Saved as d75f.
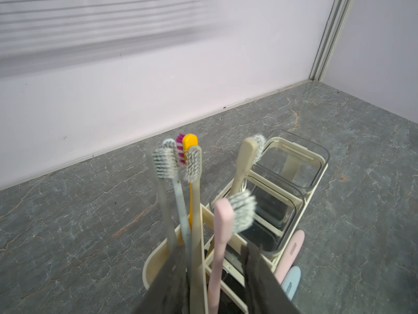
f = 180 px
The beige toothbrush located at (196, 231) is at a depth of 0.145 meters.
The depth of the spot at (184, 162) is 0.126 meters.
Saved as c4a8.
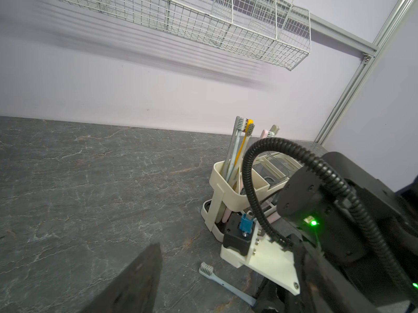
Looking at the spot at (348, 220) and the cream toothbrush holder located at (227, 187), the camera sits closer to the spot at (348, 220).
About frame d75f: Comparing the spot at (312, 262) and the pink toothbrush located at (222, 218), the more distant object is the spot at (312, 262).
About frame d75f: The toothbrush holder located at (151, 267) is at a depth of 0.139 meters.
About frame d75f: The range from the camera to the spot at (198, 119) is 0.471 meters.
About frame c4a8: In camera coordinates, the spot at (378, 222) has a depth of 0.111 meters.
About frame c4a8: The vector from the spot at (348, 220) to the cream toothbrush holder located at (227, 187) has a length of 0.169 meters.
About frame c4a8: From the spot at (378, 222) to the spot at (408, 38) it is 0.841 meters.
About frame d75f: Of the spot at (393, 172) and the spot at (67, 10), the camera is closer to the spot at (67, 10).
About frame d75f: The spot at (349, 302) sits 0.206 meters from the camera.
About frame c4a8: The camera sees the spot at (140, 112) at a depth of 0.565 meters.
